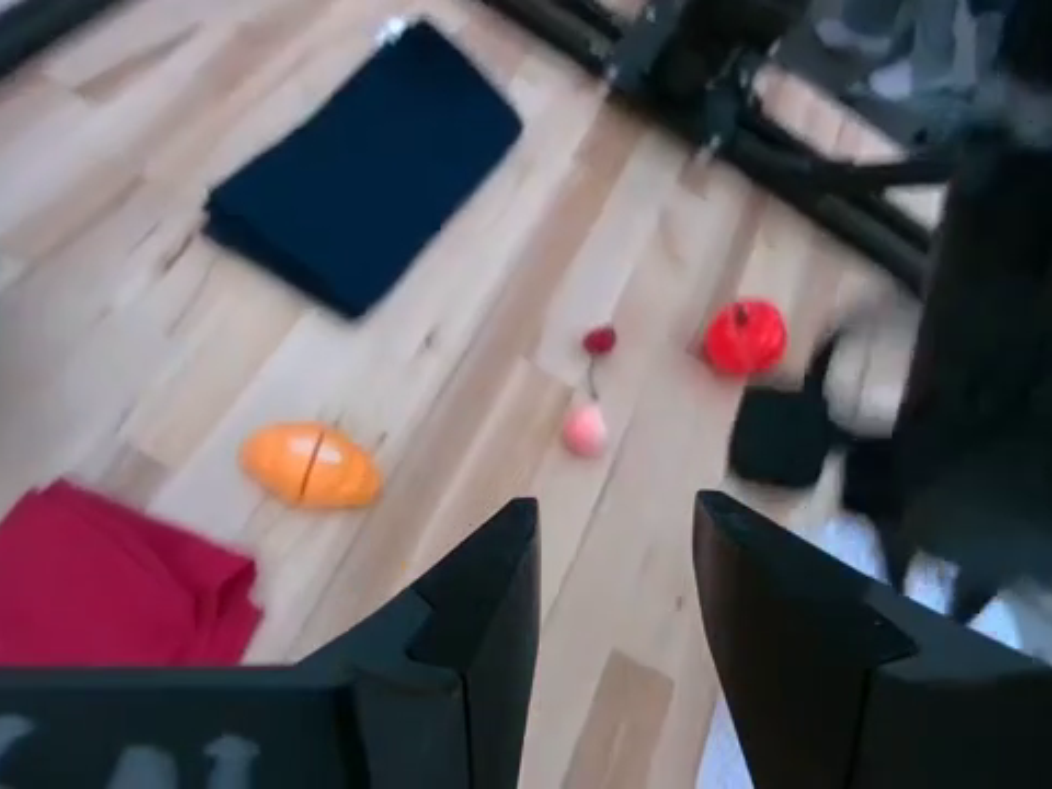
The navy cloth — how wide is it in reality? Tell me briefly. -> My estimate is 4.5 inches.
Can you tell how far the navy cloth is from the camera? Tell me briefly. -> Around 19.4 inches.
